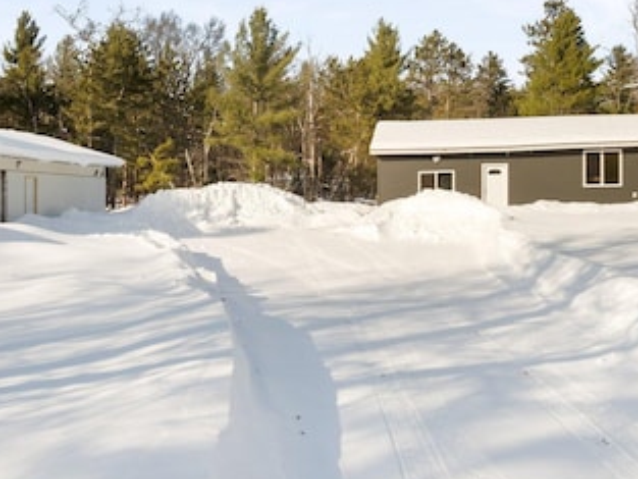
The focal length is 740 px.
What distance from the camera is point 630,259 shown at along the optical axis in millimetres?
12947

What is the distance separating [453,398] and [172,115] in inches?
1616

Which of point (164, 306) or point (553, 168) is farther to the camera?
point (553, 168)

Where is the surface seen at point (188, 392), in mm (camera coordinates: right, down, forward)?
(-909, 1055, 5142)

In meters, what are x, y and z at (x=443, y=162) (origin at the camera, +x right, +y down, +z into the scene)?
(4.67, -3.00, 29.16)

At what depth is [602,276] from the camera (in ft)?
33.6

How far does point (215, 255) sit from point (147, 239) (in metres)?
1.67

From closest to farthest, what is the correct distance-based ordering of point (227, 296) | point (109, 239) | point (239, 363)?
point (239, 363) < point (227, 296) < point (109, 239)

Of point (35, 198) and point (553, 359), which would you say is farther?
point (35, 198)

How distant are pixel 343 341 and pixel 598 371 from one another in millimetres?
2212

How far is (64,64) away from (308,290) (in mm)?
38235

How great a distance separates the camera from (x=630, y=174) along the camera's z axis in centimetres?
2865

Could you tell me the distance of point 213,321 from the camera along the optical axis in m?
7.66

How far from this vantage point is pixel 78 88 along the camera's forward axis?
36.9 m

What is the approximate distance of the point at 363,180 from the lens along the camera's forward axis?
44.9 m

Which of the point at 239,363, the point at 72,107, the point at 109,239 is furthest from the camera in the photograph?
the point at 72,107

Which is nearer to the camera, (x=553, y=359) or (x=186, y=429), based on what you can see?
(x=186, y=429)

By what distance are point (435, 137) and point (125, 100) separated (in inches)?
659

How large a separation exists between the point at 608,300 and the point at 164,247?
27.3 feet

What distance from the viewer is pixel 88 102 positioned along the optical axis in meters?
36.6

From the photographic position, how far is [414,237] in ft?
60.6

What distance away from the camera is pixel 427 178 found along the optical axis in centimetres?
2923

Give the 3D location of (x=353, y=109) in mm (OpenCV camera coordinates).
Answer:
(1887, -7391, 42194)
